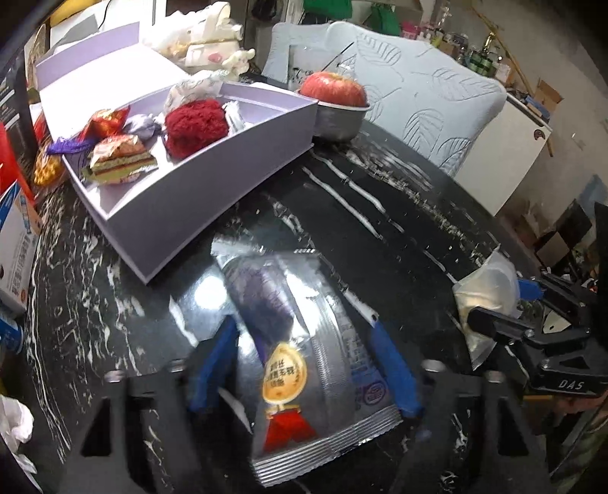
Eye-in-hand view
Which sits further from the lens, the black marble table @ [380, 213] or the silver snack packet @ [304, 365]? the black marble table
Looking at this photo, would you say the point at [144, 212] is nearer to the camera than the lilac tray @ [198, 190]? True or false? true
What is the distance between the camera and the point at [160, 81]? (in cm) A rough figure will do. 22cm
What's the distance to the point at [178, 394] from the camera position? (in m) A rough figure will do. 0.06m
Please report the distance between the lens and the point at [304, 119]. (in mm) 200mm
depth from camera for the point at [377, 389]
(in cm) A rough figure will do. 9cm
